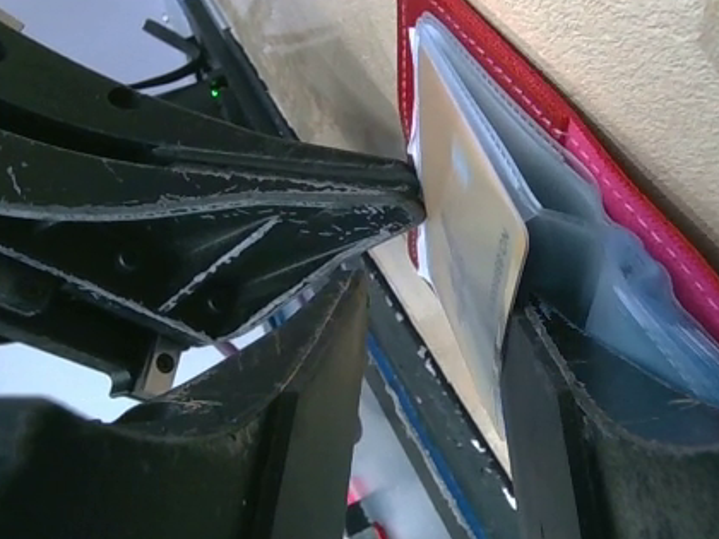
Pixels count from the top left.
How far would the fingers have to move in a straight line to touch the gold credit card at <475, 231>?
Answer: It's 0.020 m.
